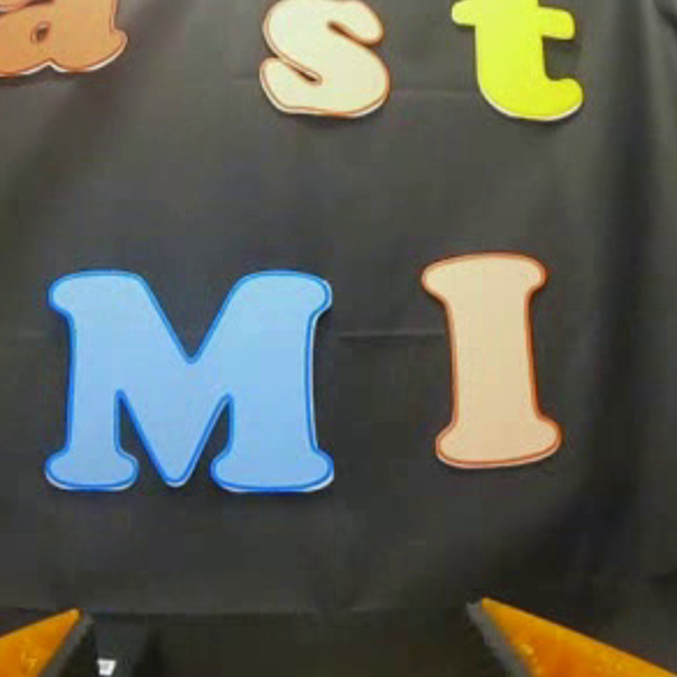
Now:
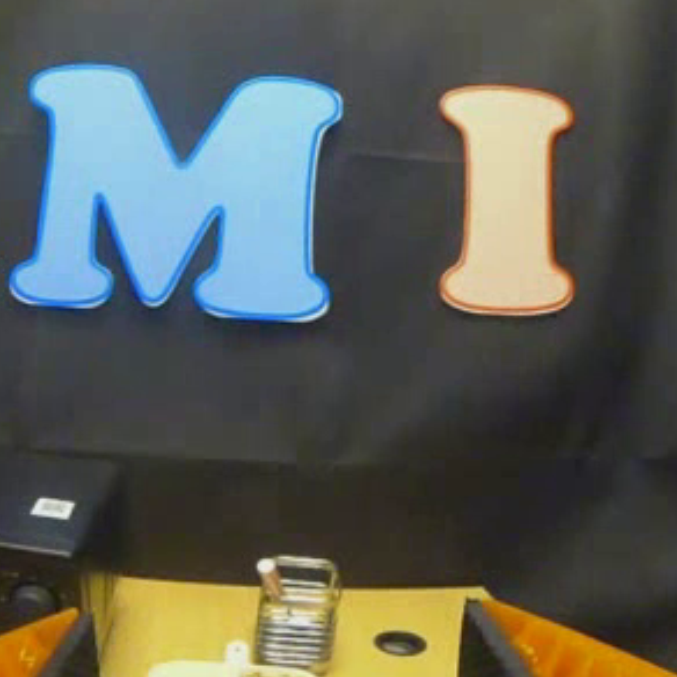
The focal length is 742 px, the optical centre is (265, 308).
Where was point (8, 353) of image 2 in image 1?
[47, 531]
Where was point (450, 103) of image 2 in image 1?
[432, 277]
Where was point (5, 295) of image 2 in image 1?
[42, 482]
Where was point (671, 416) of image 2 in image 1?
[668, 537]
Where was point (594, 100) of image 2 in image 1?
[566, 252]
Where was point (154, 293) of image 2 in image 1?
[176, 474]
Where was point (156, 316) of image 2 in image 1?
[179, 494]
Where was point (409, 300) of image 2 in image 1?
[408, 462]
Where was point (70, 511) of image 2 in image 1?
[113, 668]
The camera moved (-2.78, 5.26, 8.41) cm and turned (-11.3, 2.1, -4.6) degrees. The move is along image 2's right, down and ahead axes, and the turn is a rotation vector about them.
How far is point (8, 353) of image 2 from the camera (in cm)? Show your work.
Same point in image 1: (47, 531)
Lens distortion: too large to triangulate
Depth by eye ≈ 74.0 cm
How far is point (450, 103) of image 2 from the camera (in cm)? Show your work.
Same point in image 1: (432, 277)
Lens distortion: too large to triangulate
Depth by eye ≈ 75.1 cm
